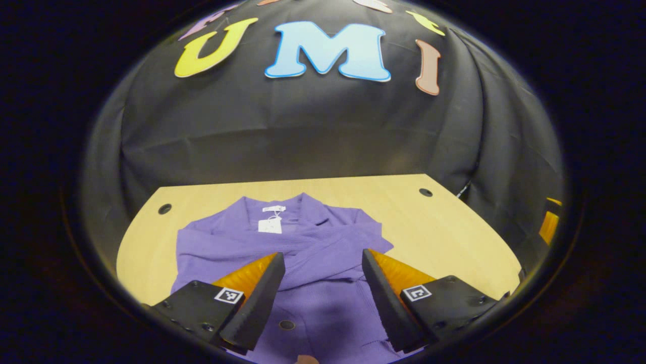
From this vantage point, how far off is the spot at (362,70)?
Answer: About 0.37 m
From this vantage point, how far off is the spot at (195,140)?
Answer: About 0.41 m
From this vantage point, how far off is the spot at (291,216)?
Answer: About 0.38 m
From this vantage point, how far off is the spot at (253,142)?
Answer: About 0.46 m
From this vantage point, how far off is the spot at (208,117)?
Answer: About 0.38 m
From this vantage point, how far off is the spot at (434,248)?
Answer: About 0.28 m
